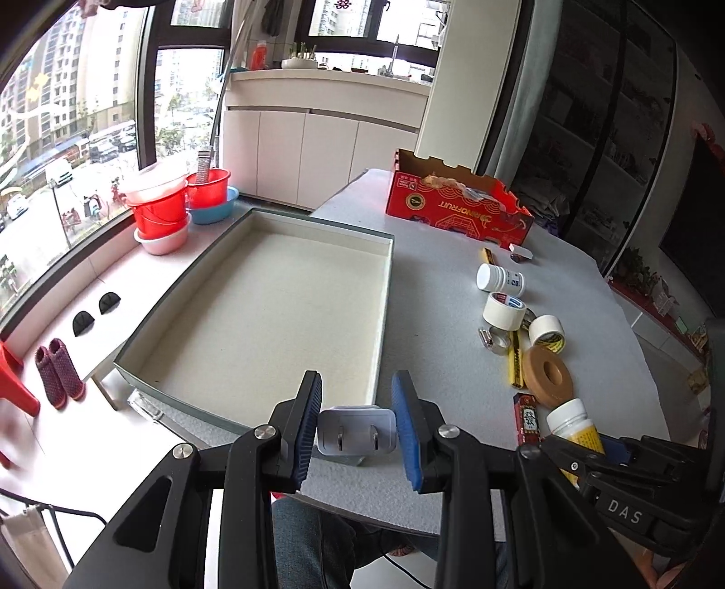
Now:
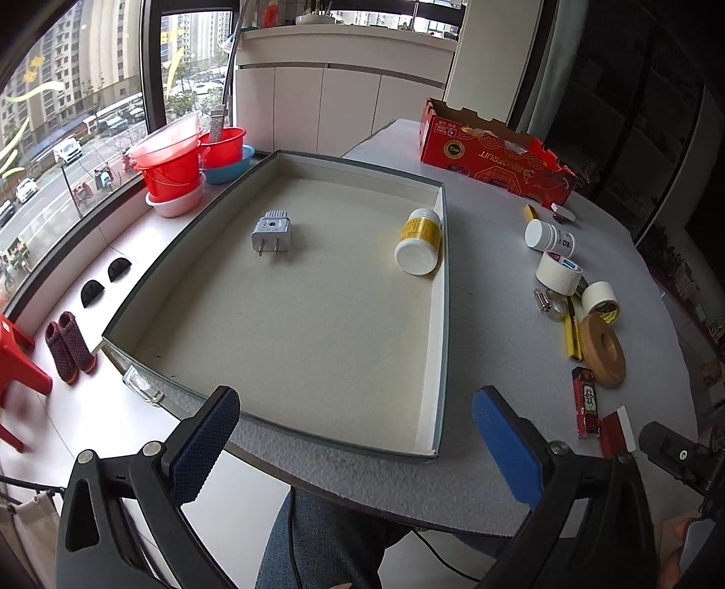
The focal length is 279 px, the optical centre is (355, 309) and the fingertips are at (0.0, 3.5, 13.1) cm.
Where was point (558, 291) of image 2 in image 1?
[502, 328]
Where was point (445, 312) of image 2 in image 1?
[380, 347]
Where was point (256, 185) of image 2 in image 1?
[236, 239]
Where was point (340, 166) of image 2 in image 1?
[307, 223]
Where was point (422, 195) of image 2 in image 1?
[378, 248]
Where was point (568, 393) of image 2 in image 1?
[508, 416]
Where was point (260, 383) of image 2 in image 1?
[238, 403]
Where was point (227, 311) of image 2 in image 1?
[213, 346]
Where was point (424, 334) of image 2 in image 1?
[368, 366]
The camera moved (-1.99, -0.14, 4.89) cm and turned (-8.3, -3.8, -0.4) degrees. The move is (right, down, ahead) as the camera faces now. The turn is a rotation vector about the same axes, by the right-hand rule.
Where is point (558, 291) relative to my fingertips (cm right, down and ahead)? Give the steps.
Match in image 1: (502, 328)
Lens distortion: too large to triangulate
Depth by eye ≈ 23.5 cm
Right of the camera ≈ 21.3 cm
Down from the camera ≈ -1.9 cm
Offset = (right, down, depth) − fingertips = (21.3, -1.9, 23.5) − (0.0, 3.5, 13.1) = (21.3, -5.4, 10.4) cm
Between the fingers? no
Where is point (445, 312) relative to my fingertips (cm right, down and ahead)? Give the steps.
Match in image 1: (380, 347)
Lens distortion: small
Without the rotation = (380, 347) rotated by (8.3, 3.8, 0.4) degrees = (398, 307)
Parallax in x = 398 − 445 = -47 px
Pixels from centre = 398 − 355 = 43 px
Depth = (focal length × move right − pixels from centre × move ahead) / parallax = (279 × (-1.99) − 43 × 4.89) / (-47) = (-555.21 − 210.27) / (-47) = -765.48 / (-47) = 16.3 cm
Right of the camera = (x − centre x) × depth / focal length = (445 − 355) × 16.3 / 279 = 5.3 cm
Down from the camera = (y − centre y) × depth / focal length = (312 − 309) × 16.3 / 279 = 0.2 cm
Offset = (right, down, depth) − fingertips = (5.3, 0.2, 16.3) − (0.0, 3.5, 13.1) = (5.3, -3.3, 3.2) cm
Between the fingers? no
